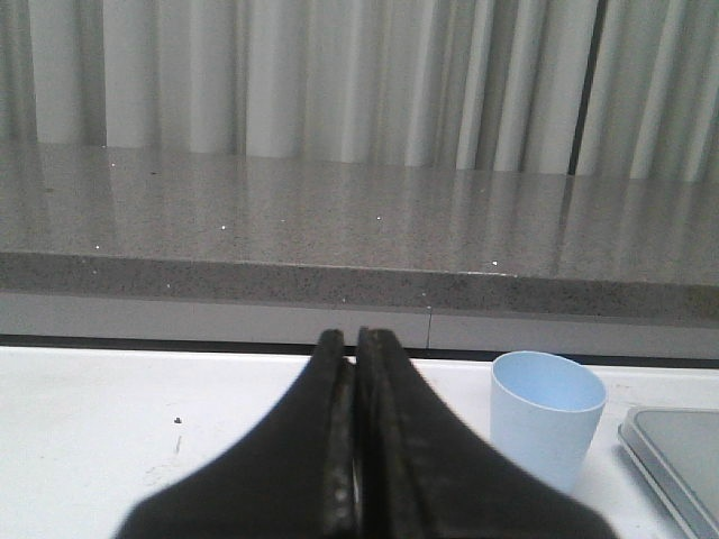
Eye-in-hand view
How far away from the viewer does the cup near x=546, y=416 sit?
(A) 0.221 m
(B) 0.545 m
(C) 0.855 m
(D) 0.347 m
D
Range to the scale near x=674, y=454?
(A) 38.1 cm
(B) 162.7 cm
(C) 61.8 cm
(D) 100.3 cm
A
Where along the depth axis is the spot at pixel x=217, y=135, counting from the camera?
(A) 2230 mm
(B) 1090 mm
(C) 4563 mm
B
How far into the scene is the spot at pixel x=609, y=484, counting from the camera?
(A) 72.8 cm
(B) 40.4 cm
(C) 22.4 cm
B
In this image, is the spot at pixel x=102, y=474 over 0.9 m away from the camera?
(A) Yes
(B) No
B
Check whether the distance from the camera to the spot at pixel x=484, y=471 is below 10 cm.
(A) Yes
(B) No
A
